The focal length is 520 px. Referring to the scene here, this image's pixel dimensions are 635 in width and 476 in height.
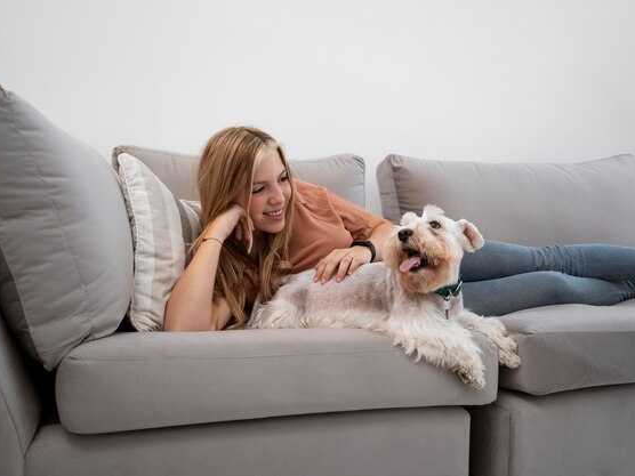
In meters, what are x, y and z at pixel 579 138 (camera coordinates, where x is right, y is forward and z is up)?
(1.58, 3.11, 0.60)

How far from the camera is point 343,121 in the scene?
2709 mm

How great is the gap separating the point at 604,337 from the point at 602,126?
6.93 ft

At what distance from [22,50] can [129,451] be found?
1.83m

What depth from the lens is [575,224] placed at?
2397 millimetres

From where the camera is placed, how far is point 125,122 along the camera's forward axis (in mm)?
2381

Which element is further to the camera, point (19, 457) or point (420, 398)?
point (420, 398)

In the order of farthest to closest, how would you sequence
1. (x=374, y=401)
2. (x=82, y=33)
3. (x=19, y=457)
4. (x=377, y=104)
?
(x=377, y=104) > (x=82, y=33) > (x=374, y=401) > (x=19, y=457)

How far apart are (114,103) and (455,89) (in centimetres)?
177

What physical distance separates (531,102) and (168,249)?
7.86 ft

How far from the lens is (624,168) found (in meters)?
2.66

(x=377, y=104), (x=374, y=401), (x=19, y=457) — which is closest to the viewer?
(x=19, y=457)

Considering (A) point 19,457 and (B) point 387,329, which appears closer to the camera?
(A) point 19,457

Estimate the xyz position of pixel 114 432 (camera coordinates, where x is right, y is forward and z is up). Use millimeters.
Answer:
(-453, 1177, -434)

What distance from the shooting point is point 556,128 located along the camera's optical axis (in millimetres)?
3064

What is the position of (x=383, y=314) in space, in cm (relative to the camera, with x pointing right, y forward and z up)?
(19, 153, -23)

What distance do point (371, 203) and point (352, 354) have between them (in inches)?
61.7

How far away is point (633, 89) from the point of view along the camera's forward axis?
125 inches

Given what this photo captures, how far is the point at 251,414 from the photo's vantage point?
1.22 m

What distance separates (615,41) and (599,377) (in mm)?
2487

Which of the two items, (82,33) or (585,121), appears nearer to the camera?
(82,33)

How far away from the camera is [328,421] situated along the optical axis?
1.30 m

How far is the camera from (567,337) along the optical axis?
1464 millimetres
